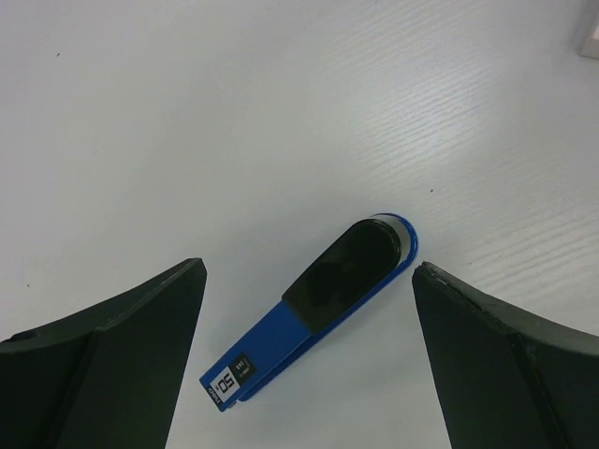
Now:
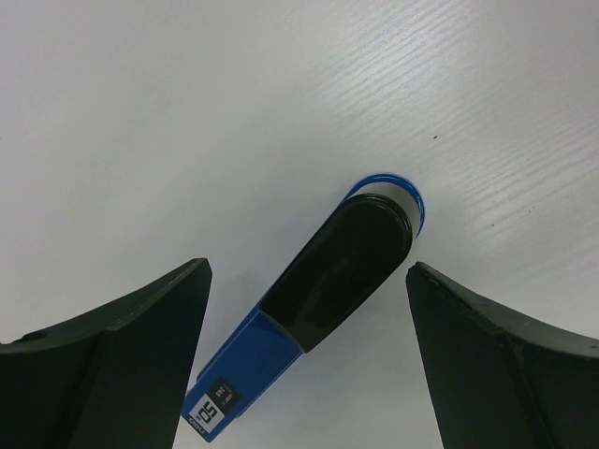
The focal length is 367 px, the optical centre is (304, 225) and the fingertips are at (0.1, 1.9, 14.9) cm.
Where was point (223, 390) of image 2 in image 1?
[242, 364]
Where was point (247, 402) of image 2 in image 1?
[261, 375]
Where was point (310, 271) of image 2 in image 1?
[324, 271]
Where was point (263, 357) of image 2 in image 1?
[279, 338]
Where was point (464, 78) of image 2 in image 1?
[460, 148]
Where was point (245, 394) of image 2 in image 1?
[260, 368]
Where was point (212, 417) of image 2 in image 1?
[229, 387]
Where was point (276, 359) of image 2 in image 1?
[289, 340]
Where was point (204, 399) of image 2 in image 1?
[225, 371]
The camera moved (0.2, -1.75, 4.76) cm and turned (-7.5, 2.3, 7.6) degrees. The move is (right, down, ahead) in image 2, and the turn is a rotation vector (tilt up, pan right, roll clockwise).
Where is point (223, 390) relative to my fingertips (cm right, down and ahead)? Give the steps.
Same point in image 1: (242, 364)
Lens distortion: small
With the camera's turn undone = (242, 364) rotated by (7.5, -2.3, -7.6) degrees = (245, 320)
Shift in y = 320 - 390 = -70 px
Pixels from centre = 320 - 225 = 95 px
Depth = (focal length * move down - pixels from centre * move ahead) / shift = (367 * (-1.75) - 95 * 4.76) / (-70) = (-642.25 - 452.2) / (-70) = -1094.45 / (-70) = 15.6 cm
Right of the camera = (x - centre x) * depth / focal length = (223 - 304) * 15.6 / 367 = -3.4 cm
Down from the camera = (y - centre y) * depth / focal length = (390 - 225) * 15.6 / 367 = 7.0 cm
From the fingertips = (right, down, depth) - fingertips = (-3.4, 7.0, 15.6) - (0.1, 1.9, 14.9) = (-3.5, 5.1, 0.7) cm
Between the fingers? no
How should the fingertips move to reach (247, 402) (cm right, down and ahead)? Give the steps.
Same point in image 1: (261, 375)
Lens distortion: small
With the camera's turn undone = (261, 375) rotated by (7.5, -2.3, -7.6) degrees = (265, 327)
Shift in y = 327 - 402 = -75 px
Pixels from centre = 327 - 225 = 102 px
Depth = (focal length * move down - pixels from centre * move ahead) / shift = (367 * (-1.75) - 102 * 4.76) / (-75) = (-642.25 - 485.52) / (-75) = -1127.77 / (-75) = 15.0 cm
Right of the camera = (x - centre x) * depth / focal length = (247 - 304) * 15.0 / 367 = -2.3 cm
Down from the camera = (y - centre y) * depth / focal length = (402 - 225) * 15.0 / 367 = 7.2 cm
From the fingertips = (right, down, depth) - fingertips = (-2.3, 7.2, 15.0) - (0.1, 1.9, 14.9) = (-2.4, 5.3, 0.1) cm
Between the fingers? no
